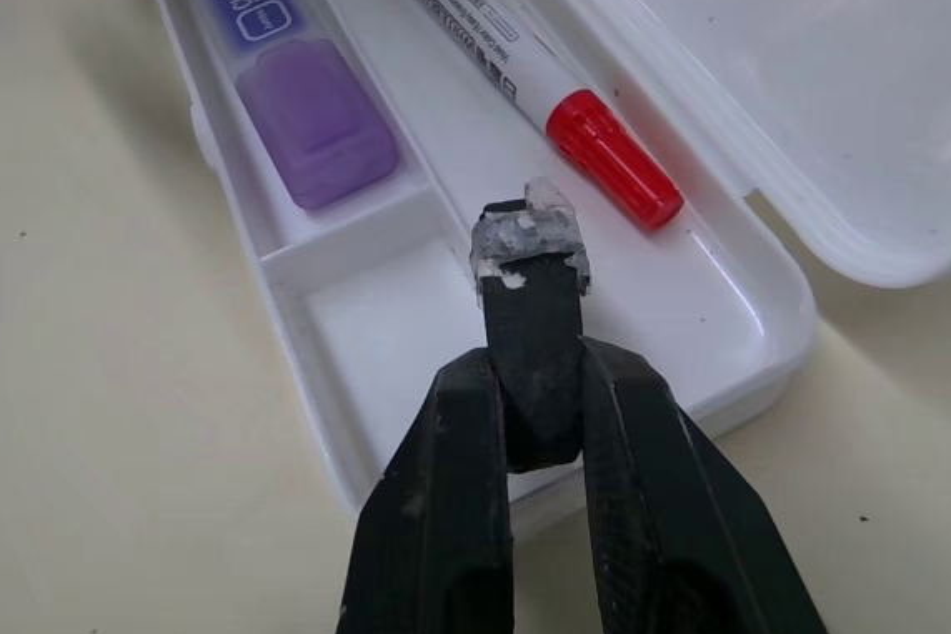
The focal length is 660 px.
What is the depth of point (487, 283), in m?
0.096
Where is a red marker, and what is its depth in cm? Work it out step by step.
Pixel: (497, 39)
Endpoints: (491, 80), (534, 36)
Span in pixels = sqrt((534 - 491)^2 + (80 - 36)^2) = 62 px
Physical span: about 1.4 cm
Depth = focal length * physical span / span in pixels = 660 * 1.4 / 62 = 14.9 cm
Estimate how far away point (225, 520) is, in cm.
12.7
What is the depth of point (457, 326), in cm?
13.5
